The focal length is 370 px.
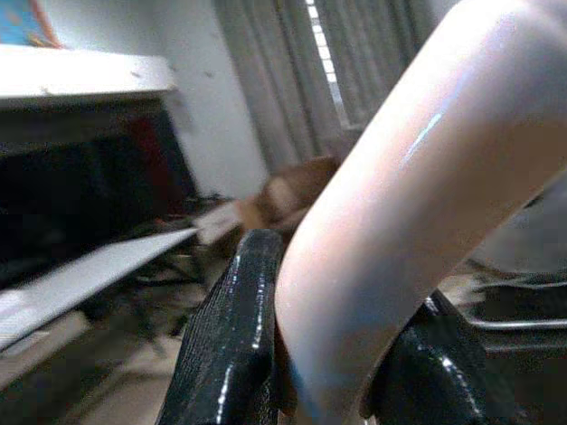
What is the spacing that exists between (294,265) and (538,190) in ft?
0.139

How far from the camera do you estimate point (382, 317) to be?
58 mm

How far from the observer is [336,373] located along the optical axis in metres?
0.061

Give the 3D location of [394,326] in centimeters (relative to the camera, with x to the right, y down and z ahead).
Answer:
(1.8, 1.8, 5.8)

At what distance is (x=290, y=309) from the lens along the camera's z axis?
0.204 ft

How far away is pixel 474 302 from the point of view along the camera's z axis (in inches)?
36.10

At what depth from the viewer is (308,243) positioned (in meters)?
0.062

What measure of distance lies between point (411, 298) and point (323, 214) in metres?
0.019

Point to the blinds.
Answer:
(337, 61)

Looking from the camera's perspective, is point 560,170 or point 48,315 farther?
point 48,315

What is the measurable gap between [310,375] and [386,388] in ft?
0.044

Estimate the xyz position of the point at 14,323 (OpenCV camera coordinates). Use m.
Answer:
(-0.714, 0.294, 0.967)

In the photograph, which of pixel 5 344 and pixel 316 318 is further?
pixel 5 344

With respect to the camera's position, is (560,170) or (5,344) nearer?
(560,170)

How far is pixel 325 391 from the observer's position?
6.2cm

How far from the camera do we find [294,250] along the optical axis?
6.5 cm

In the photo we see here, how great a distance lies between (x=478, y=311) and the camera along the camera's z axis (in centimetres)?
88.1

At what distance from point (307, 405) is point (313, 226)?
1.21 inches
